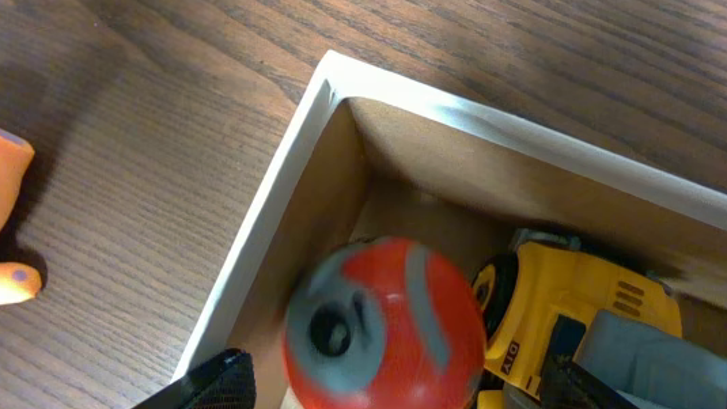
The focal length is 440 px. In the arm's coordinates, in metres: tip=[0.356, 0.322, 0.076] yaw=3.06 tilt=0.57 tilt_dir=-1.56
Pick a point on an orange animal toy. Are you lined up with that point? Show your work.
Orange animal toy: at (4, 283)
Spot straight below the gripper: (395, 381)
Offset right in the image: about -0.159 m
Offset up in the image: about 0.022 m
Image right, in the arm's axes = (cos(yaw), sin(yaw)) = (cos(3.06), sin(3.06)) = (-0.997, 0.082)
Image up, in the arm's axes = (-sin(yaw), cos(yaw)) = (-0.082, -0.997)
Move = offset right * image right + offset up * image up = -0.159 * (-0.997, 0.082) + 0.022 * (-0.082, -0.997) = (0.157, -0.035) m
Goal = tip + move = (0.356, 0.322) + (0.157, -0.035) = (0.513, 0.287) m
Distance to move = sqrt(0.157^2 + (-0.035)^2) = 0.161 m
Lined up (within 0.02 m)? 0.161 >= 0.02, so no
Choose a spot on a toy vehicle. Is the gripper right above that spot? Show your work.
Toy vehicle: at (544, 284)
Spot straight below the gripper: (395, 381)
Offset right in the image: about 0.042 m
Offset up in the image: about 0.023 m
Image right, in the arm's axes = (cos(yaw), sin(yaw)) = (cos(3.06), sin(3.06)) = (-0.997, 0.082)
Image up, in the arm's axes = (-sin(yaw), cos(yaw)) = (-0.082, -0.997)
Move = offset right * image right + offset up * image up = 0.042 * (-0.997, 0.082) + 0.023 * (-0.082, -0.997) = (-0.044, -0.019) m
Goal = tip + move = (0.356, 0.322) + (-0.044, -0.019) = (0.312, 0.303) m
Distance to move = sqrt((-0.044)^2 + (-0.019)^2) = 0.048 m
Lined up (within 0.02 m)? 0.048 >= 0.02, so no
